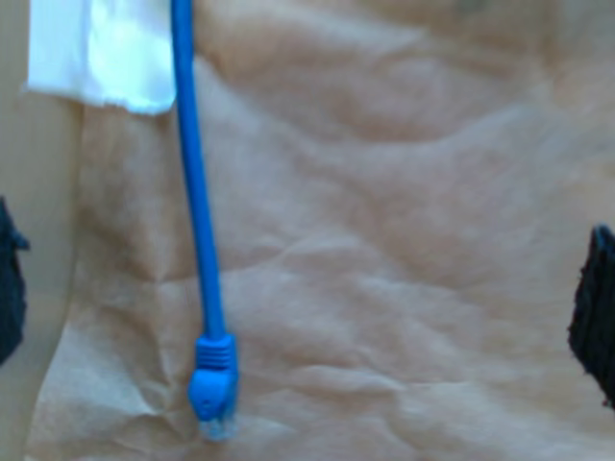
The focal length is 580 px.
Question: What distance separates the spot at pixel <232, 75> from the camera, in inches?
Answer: about 9.1 in

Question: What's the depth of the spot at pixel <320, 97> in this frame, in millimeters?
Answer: about 229 mm

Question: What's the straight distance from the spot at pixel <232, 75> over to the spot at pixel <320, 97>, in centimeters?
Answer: about 3.6 cm

